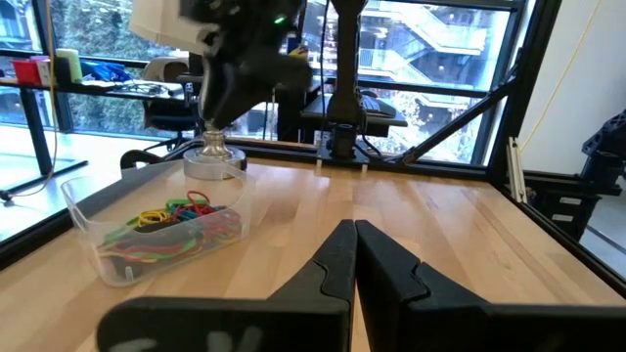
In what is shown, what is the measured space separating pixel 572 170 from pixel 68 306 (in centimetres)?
124.2

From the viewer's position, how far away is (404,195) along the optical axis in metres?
0.632

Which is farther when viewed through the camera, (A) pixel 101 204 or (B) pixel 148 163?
(B) pixel 148 163

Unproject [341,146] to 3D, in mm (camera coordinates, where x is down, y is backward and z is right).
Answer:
(-80, -759, 62)

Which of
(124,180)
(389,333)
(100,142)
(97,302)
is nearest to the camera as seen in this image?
(389,333)

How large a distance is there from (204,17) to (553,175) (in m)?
0.823

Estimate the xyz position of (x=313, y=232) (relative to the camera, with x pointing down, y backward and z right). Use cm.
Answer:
(7.7, -46.7, -0.4)

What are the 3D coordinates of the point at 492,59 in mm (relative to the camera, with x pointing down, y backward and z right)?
(-1051, -2736, 1538)

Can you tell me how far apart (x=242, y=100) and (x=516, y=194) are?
597 millimetres

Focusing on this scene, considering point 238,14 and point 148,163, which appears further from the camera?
point 148,163

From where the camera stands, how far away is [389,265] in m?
0.072

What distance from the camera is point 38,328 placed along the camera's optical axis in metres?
0.275

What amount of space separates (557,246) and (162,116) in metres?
2.753

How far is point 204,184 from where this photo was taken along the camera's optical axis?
0.600 metres

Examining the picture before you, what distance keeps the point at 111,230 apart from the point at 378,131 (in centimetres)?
88.3

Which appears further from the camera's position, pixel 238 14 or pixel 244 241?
pixel 244 241

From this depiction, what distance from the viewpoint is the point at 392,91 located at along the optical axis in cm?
269.2

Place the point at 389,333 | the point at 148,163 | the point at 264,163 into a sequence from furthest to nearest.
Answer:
1. the point at 264,163
2. the point at 148,163
3. the point at 389,333

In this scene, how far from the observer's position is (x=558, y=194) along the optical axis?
29.14 inches

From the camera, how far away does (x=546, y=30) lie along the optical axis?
2.045 ft

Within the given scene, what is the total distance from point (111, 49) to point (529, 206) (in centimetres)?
349.4

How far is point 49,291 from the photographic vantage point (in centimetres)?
31.5

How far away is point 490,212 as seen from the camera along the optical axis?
1.919 ft
